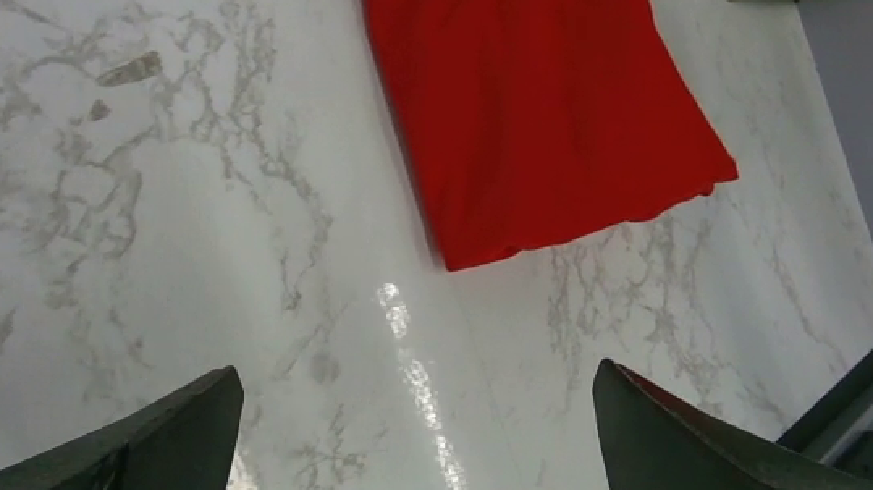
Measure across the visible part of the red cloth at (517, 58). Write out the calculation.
Real size ≈ 13.0 cm
Opposite edges: (392, 99), (651, 15)
Size in the image = √((651 - 392)² + (99 - 15)²) = 272 px
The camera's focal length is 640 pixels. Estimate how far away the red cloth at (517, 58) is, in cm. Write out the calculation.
Distance from the camera = focal length · real size / size in the image = 640 · 13.0 / 272 = 30.6 cm
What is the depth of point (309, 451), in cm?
25.0
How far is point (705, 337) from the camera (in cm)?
42.0
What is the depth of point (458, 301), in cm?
30.5
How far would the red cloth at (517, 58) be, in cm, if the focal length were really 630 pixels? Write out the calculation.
Distance from the camera = focal length · real size / size in the image = 630 · 13.0 / 272 = 30.1 cm
